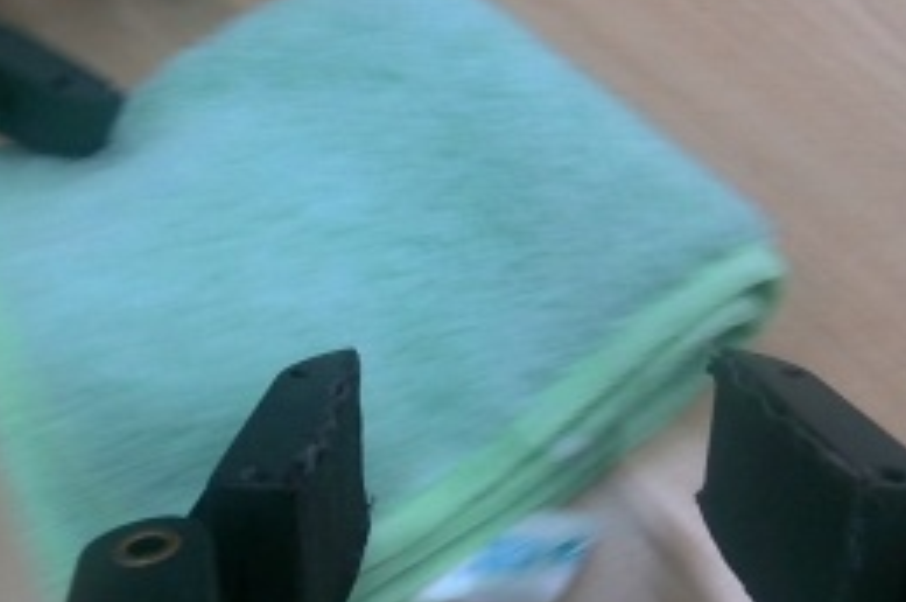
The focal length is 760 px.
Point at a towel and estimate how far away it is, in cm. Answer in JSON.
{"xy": [344, 243], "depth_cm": 14.5}
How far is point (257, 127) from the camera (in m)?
0.166
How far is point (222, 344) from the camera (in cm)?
13.9
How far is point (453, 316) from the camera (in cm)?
13.1
